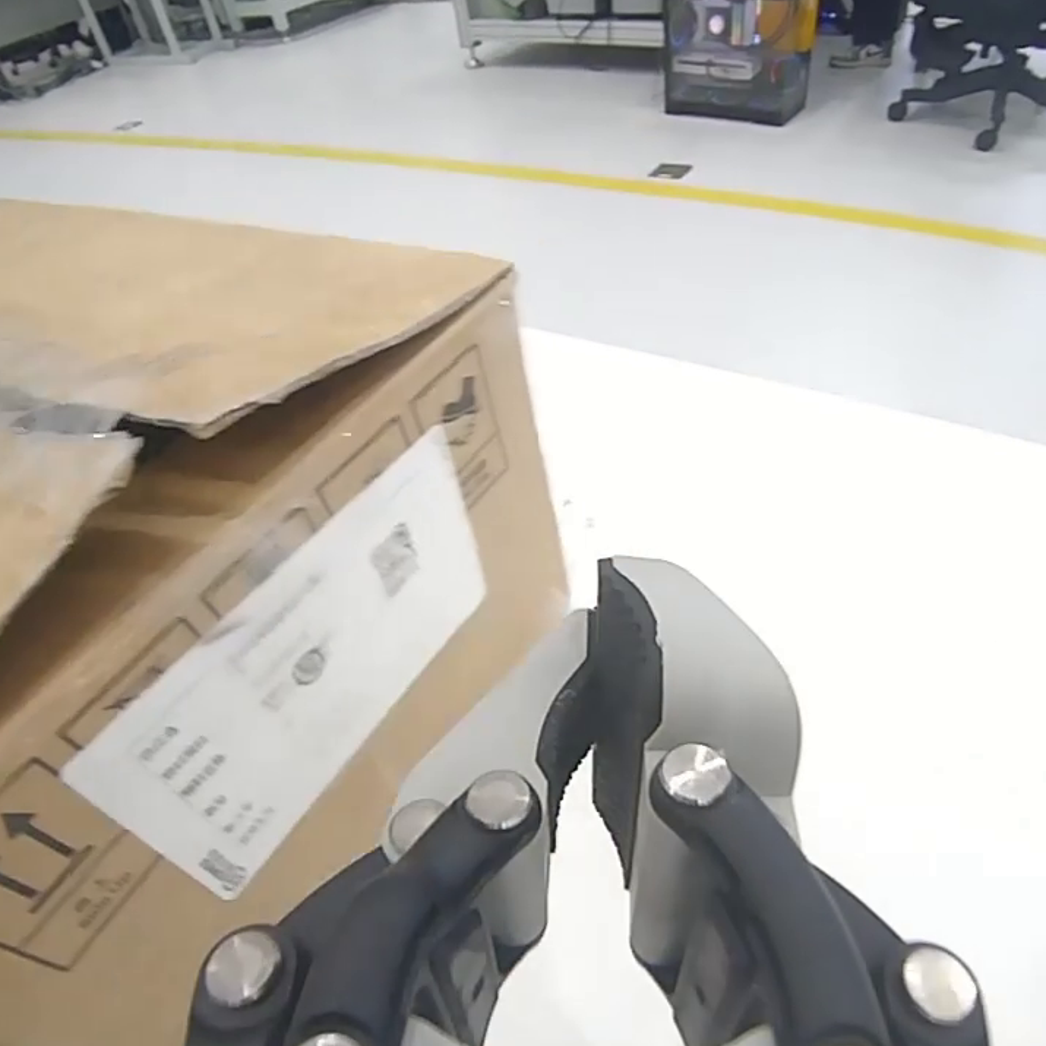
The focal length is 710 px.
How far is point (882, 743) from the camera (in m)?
0.28
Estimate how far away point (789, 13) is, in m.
2.12
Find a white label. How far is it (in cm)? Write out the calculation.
Location: (252, 724)
Endpoints: (142, 840), (466, 515)
Apparent size = √((466 - 142)² + (840 - 515)²) = 459 px
Actual size ≈ 12.9 cm
Depth = focal length × actual size / apparent size = 710 × 12.9 / 459 = 20.0 cm
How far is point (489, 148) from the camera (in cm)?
237.7
